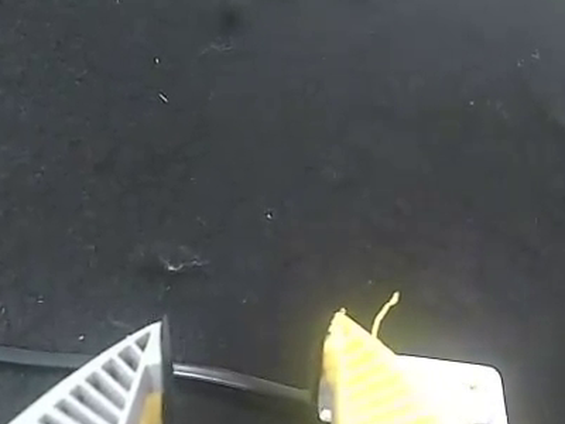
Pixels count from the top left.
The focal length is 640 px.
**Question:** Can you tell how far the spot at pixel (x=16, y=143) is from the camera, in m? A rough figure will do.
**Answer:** 0.23 meters

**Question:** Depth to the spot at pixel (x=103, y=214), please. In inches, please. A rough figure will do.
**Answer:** 9 inches

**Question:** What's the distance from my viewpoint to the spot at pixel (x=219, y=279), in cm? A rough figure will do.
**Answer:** 22 centimeters

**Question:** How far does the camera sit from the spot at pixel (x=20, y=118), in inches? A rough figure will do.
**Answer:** 9 inches

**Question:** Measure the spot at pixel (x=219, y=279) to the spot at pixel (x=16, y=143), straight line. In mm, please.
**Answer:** 90 millimeters

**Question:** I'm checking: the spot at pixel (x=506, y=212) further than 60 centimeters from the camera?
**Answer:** no

